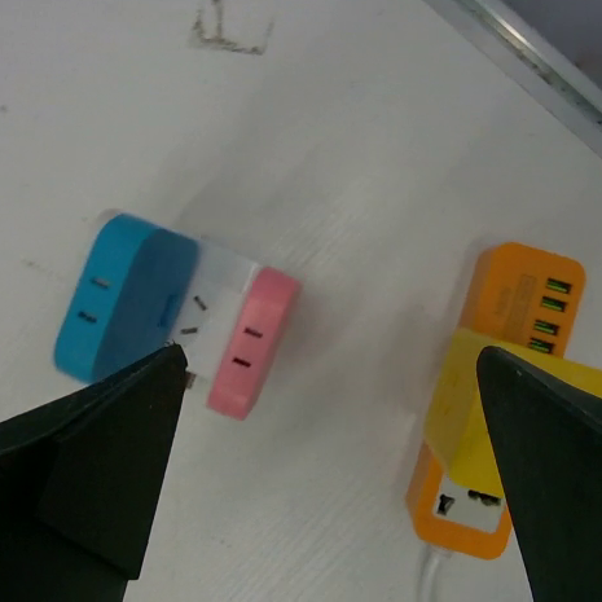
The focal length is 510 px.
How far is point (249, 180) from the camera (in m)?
0.290
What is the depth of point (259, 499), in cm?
28.8
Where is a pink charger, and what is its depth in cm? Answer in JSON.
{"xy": [268, 303], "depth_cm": 20.2}
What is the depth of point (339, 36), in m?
0.289
